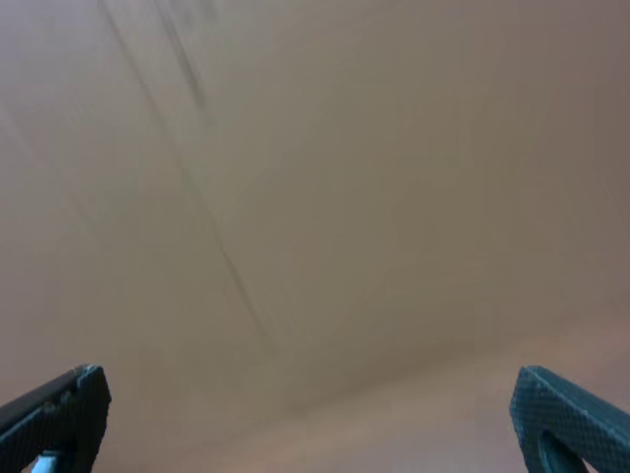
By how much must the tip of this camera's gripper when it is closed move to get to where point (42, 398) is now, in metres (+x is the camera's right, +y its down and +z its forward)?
(-0.046, -0.006, -0.021)

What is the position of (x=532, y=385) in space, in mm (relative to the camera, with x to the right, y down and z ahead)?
(45, 31, 88)

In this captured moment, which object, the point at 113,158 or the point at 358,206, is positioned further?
the point at 358,206

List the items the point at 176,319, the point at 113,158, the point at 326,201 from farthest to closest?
the point at 176,319, the point at 326,201, the point at 113,158

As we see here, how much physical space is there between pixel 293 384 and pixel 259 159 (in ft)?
1.221

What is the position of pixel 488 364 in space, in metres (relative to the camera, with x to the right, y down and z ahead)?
(0.278, 0.205, 0.688)

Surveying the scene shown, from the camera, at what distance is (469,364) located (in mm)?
699

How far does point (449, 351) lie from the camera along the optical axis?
697 mm

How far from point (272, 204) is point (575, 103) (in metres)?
0.389

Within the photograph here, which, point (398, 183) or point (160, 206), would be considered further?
point (398, 183)

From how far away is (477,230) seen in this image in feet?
1.940

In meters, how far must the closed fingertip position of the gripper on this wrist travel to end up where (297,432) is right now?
0.664

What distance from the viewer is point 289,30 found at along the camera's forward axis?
0.428 metres

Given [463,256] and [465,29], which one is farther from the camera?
[463,256]

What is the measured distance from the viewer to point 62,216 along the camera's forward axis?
1.564 ft

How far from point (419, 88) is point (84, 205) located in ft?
1.317

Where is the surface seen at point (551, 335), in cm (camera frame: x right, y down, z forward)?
(38.3, 16.0, 69.5)

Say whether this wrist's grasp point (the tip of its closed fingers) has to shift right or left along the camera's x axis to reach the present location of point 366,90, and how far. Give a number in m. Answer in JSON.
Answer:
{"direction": "right", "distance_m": 0.060}

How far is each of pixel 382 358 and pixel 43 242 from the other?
0.501 metres

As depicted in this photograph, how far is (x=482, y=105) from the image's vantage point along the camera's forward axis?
50.4cm

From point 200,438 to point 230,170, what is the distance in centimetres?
46.7

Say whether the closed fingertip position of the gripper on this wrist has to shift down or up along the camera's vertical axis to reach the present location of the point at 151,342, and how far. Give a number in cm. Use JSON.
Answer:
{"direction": "down", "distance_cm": 11.2}

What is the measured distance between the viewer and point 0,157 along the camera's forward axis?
0.435 metres

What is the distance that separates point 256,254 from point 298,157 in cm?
13.8

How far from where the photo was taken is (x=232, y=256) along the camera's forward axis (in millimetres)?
543

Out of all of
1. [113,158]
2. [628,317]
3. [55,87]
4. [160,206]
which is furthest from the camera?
[628,317]

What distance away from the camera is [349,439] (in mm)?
656
